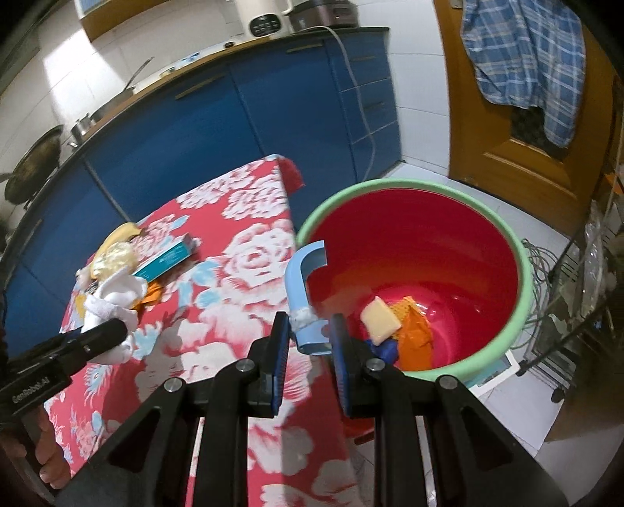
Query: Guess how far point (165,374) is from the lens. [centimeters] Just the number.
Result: 17.0
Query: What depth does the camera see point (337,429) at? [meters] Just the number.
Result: 0.118
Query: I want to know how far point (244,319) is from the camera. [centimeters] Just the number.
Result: 18.9
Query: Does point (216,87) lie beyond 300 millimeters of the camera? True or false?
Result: true
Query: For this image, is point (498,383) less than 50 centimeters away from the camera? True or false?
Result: true
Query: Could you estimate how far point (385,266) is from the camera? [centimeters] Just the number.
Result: 37.6
